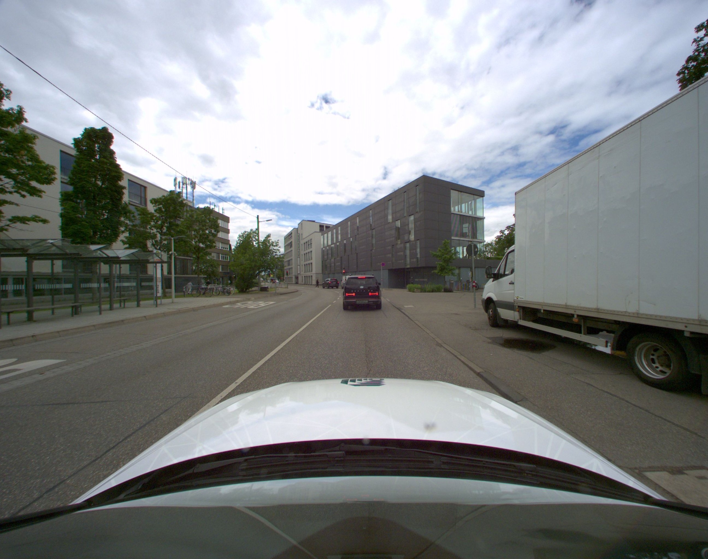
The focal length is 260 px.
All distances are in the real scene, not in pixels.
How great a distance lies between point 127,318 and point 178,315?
244cm

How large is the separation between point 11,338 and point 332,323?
27.0 ft

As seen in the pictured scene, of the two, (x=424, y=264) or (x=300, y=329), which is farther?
(x=424, y=264)

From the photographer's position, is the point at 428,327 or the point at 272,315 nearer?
the point at 428,327

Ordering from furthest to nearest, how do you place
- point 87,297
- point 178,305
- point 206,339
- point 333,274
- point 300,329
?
1. point 333,274
2. point 87,297
3. point 178,305
4. point 300,329
5. point 206,339

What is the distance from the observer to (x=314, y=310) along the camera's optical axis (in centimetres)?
1304

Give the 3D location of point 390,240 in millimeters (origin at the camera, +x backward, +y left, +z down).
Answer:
(-37068, -4450, -5129)

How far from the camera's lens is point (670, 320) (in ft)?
9.75

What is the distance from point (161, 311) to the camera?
39.8ft

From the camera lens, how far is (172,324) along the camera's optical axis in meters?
9.82

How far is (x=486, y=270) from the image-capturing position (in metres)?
7.15

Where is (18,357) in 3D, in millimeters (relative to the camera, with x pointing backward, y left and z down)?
(-5615, 7219, 1675)

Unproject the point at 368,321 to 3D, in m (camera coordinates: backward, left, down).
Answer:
(-9.23, -0.34, 1.51)

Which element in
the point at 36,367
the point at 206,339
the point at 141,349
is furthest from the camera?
the point at 206,339

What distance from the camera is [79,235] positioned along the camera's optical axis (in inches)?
749

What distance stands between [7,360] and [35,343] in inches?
68.3

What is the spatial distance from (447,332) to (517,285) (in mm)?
2088

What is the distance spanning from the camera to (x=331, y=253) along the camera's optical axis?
199 ft

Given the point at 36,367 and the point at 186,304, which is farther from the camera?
the point at 186,304

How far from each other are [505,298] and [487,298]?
3.73 ft

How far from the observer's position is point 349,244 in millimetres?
50378

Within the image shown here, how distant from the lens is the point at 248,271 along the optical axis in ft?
86.7

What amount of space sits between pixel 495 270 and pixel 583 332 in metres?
3.18
